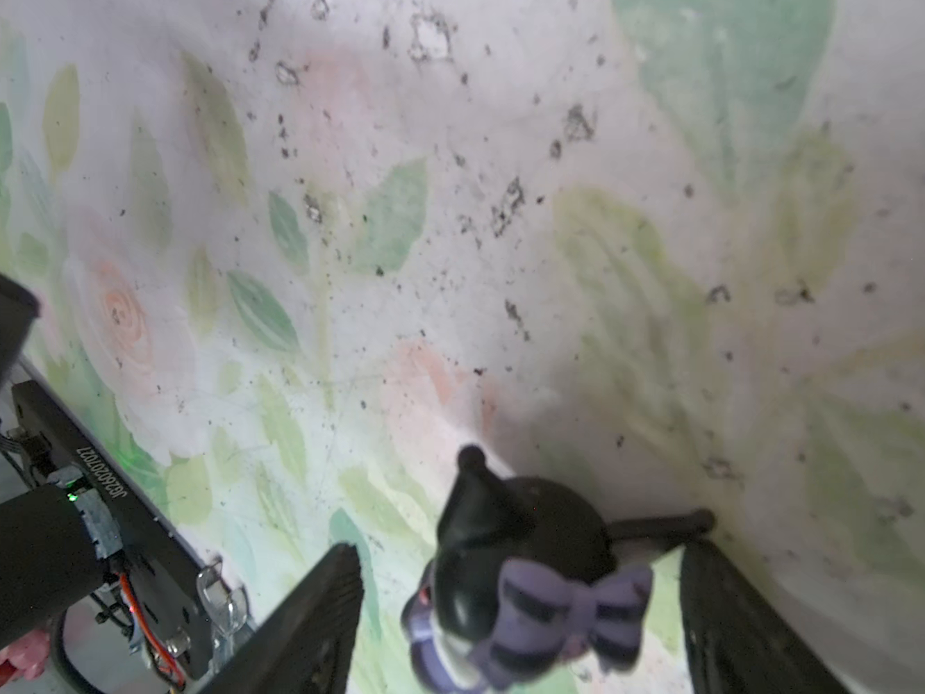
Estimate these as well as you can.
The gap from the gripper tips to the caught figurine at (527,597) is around 18 millimetres.
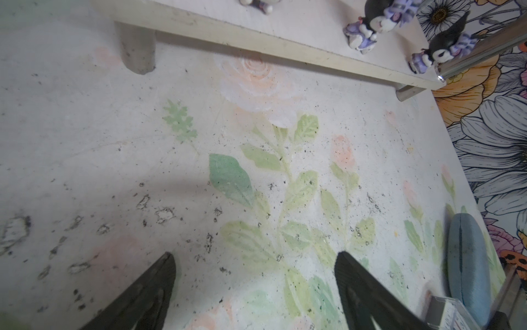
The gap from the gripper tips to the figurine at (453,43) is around 321 millimetres.
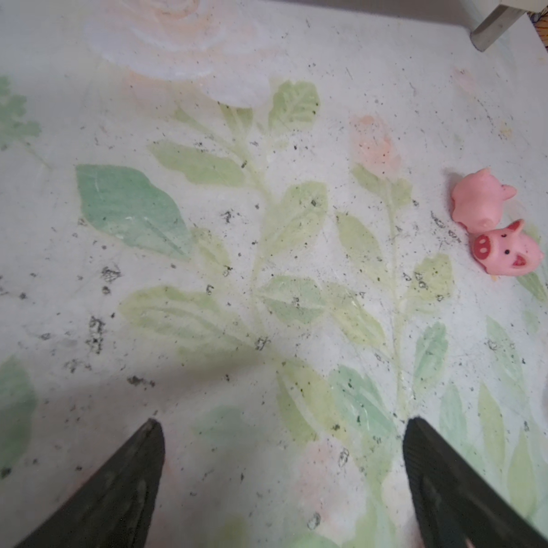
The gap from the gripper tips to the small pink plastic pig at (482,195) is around 208 millimetres.
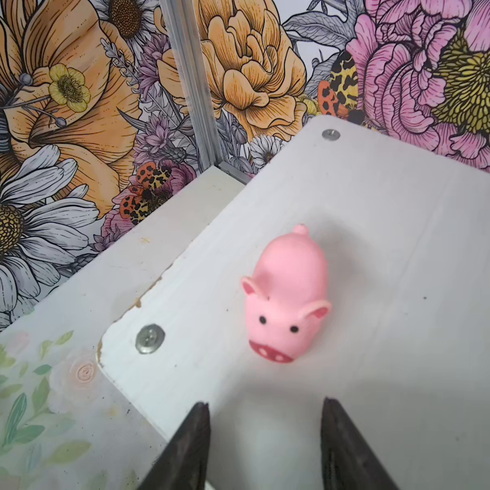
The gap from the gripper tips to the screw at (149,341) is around 57 millimetres.
